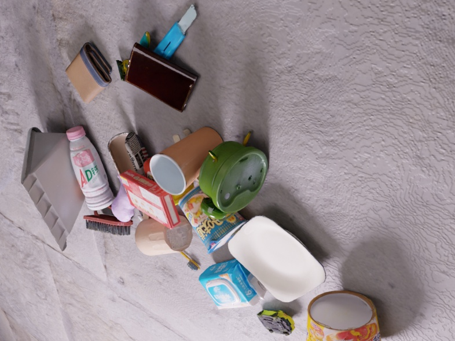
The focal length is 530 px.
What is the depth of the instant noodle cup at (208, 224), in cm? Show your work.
Edge pixels: (189, 186), (229, 239)
True size parallel to the image plane ~ 12.4 cm
Apparent size = sqrt((229 - 189)**2 + (239 - 186)**2) = 66 px
Depth = focal length * true size / apparent size = 530 * 12.4 / 66 = 99.6 cm
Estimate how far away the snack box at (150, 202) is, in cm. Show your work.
Edge pixels: (119, 178), (179, 215)
True size parallel to the image plane ~ 13.4 cm
Apparent size = sqrt((179 - 119)**2 + (215 - 178)**2) = 70 px
Depth = focal length * true size / apparent size = 530 * 13.4 / 70 = 101.5 cm
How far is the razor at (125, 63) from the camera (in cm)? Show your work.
Edge pixels: (149, 32), (119, 72)
True size parallel to the image plane ~ 8.9 cm
Apparent size = sqrt((149 - 119)**2 + (72 - 32)**2) = 50 px
Depth = focal length * true size / apparent size = 530 * 8.9 / 50 = 94.3 cm
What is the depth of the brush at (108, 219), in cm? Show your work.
Edge pixels: (84, 215), (131, 225)
True size parallel to the image plane ~ 11.7 cm
Apparent size = sqrt((131 - 84)**2 + (225 - 215)**2) = 48 px
Depth = focal length * true size / apparent size = 530 * 11.7 / 48 = 129.2 cm
